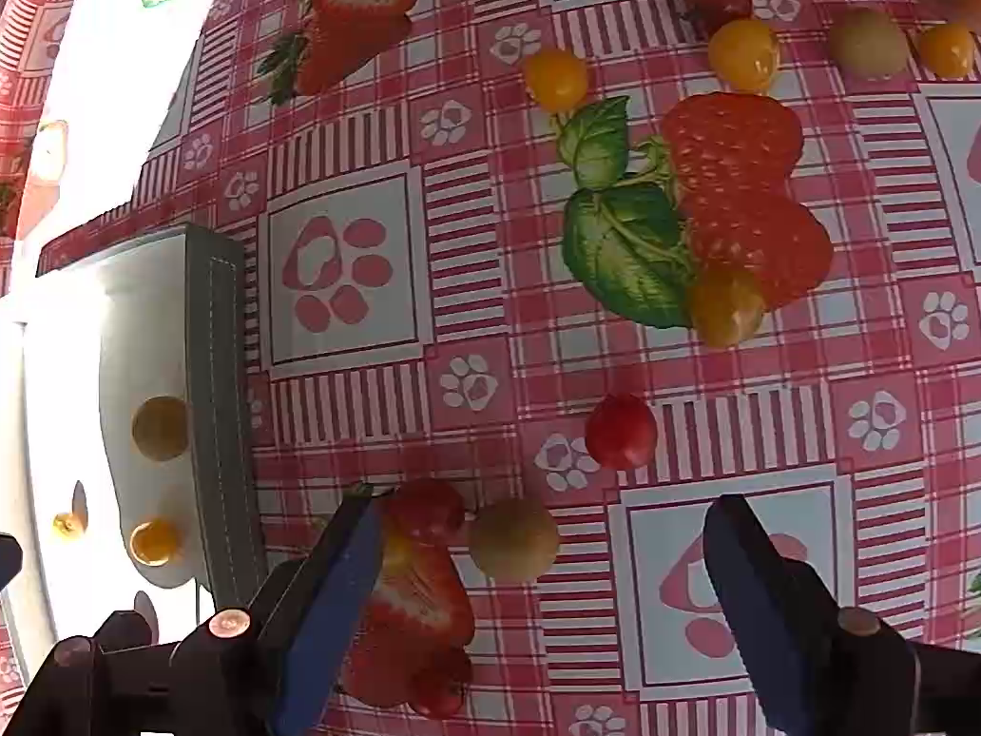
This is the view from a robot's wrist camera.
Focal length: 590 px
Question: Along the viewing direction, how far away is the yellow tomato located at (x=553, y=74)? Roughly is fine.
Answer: Approximately 17 cm.

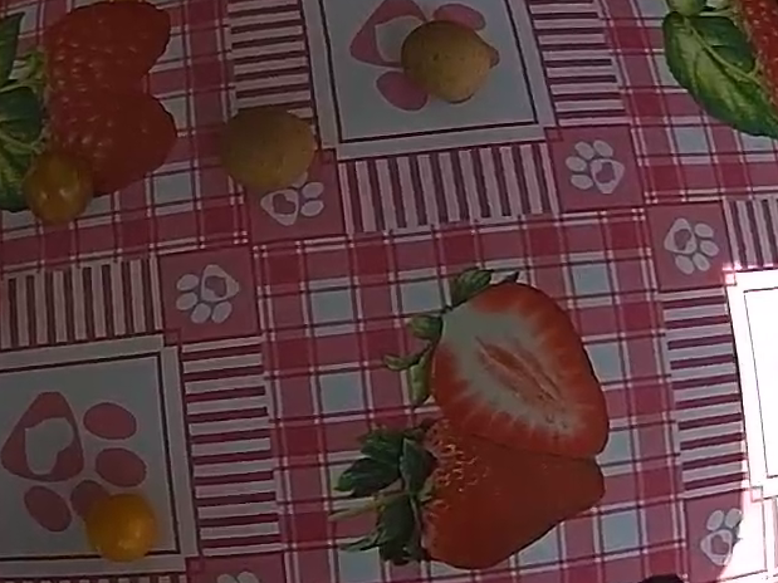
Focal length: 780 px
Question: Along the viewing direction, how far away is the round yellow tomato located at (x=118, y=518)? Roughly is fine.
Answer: Approximately 22 cm.

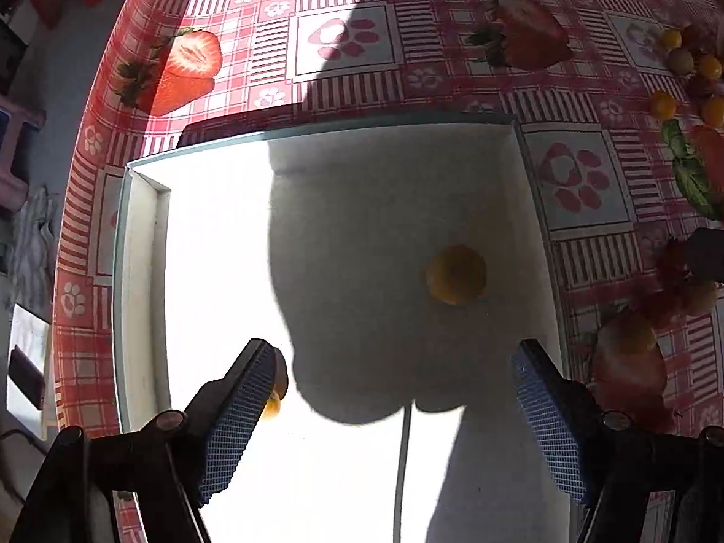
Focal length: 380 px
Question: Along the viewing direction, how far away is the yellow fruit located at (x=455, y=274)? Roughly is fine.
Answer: Approximately 16 cm.

